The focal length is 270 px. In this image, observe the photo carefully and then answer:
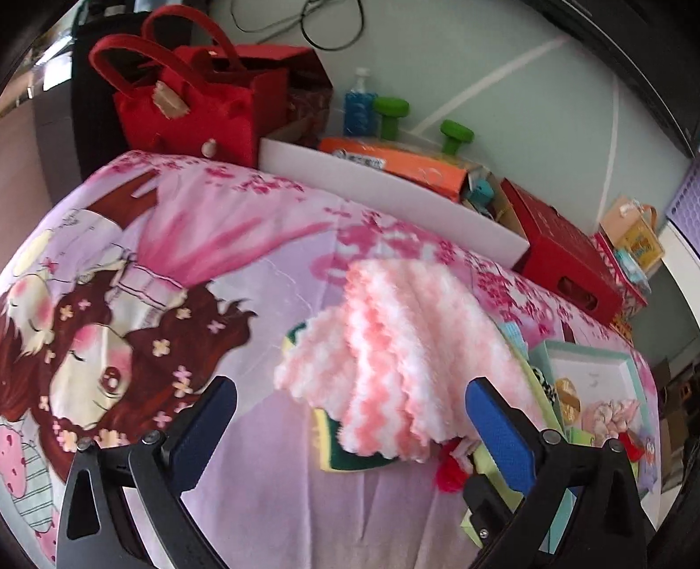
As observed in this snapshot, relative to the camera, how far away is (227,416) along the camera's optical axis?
0.300 ft

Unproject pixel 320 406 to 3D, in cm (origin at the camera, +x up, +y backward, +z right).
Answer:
(-5.9, -12.3, -1.5)

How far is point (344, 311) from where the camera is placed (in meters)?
0.148

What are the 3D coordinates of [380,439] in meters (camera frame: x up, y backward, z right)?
(-0.065, -0.101, 0.013)

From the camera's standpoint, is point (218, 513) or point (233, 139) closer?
point (218, 513)

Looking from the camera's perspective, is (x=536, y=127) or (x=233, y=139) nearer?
(x=233, y=139)

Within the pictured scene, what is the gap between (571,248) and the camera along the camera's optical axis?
15.32 inches

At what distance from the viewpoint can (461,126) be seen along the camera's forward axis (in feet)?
1.502

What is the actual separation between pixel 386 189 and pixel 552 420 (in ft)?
0.995

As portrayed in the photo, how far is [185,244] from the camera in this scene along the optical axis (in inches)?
8.26

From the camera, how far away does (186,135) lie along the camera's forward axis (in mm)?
314

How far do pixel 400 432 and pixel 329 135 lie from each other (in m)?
0.624

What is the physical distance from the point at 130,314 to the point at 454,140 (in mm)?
594

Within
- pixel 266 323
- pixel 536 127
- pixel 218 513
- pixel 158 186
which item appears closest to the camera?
pixel 218 513

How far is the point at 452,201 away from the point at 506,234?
9.3 cm

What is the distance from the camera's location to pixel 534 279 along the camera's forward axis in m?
0.394

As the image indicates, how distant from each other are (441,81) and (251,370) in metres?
0.619

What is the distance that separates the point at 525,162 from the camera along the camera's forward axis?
1.638ft

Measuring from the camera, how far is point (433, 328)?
0.456 feet

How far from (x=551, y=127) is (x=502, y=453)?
68.7cm

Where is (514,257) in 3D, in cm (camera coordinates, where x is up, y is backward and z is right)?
(4.3, -34.4, 23.9)

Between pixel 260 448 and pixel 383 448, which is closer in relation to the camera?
pixel 383 448

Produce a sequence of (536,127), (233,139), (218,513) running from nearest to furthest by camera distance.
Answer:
1. (218,513)
2. (233,139)
3. (536,127)
